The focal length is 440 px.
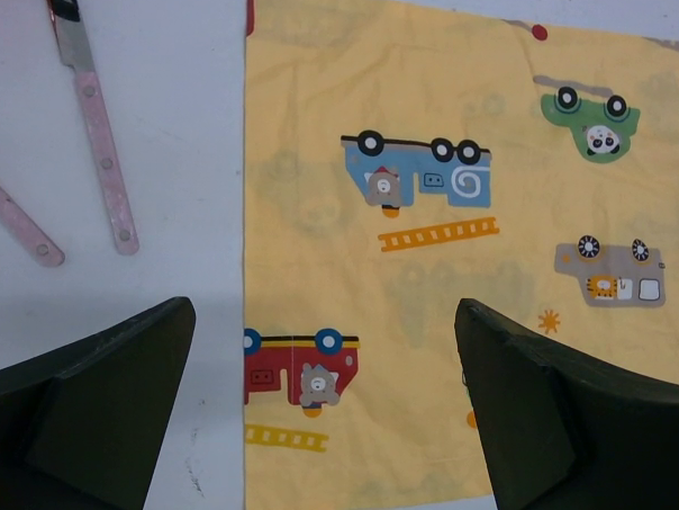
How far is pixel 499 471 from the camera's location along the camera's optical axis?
11.0 cm

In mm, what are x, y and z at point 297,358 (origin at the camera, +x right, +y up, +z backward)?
(-28, -70, -297)

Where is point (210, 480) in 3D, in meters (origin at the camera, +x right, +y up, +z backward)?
(-0.084, -0.147, -0.284)

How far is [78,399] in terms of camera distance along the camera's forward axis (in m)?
0.086

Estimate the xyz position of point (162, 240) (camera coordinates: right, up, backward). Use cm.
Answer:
(-11.4, 0.9, -28.1)

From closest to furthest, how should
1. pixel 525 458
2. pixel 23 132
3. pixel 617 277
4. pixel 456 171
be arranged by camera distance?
pixel 525 458 < pixel 23 132 < pixel 456 171 < pixel 617 277

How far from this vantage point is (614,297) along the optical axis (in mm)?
346

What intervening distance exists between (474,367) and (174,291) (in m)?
0.212

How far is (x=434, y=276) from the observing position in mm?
318

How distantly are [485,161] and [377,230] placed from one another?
0.325ft

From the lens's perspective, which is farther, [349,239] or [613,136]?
[613,136]

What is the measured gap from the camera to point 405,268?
314mm

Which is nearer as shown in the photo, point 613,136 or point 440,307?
point 440,307

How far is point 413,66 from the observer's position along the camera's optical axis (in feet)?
1.046

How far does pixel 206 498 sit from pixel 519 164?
1.062ft

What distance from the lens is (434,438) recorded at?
1.035 feet

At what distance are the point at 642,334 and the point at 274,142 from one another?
0.326 meters

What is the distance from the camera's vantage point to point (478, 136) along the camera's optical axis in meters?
0.328

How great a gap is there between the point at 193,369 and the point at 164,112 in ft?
0.551

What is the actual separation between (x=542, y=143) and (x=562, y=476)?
31.2cm

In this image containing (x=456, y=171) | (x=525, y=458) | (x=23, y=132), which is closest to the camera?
(x=525, y=458)

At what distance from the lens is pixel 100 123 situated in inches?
10.75

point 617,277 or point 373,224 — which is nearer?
point 373,224
